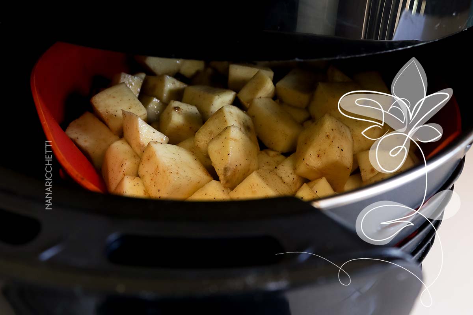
Please report the distance between the lens and the pile of potato cubes at 229,132. Roughly is fine.
=> about 25 cm
